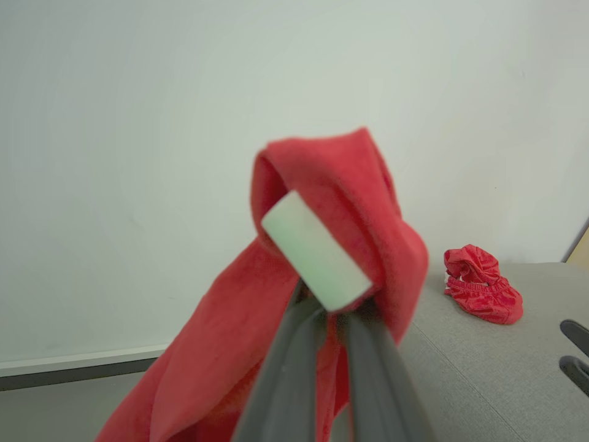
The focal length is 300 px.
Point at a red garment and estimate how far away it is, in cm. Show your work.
Position in the image: (489, 299)
Endpoints: (445, 253), (518, 318)
Apparent size = √((518 − 445)² + (318 − 253)²) = 98 px
Real size ≈ 18.0 cm
Depth = focal length × real size ÷ apparent size = 300 × 18.0 ÷ 98 = 55.1 cm
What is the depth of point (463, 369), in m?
0.475
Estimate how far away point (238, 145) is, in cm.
54.0
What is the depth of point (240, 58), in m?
0.480
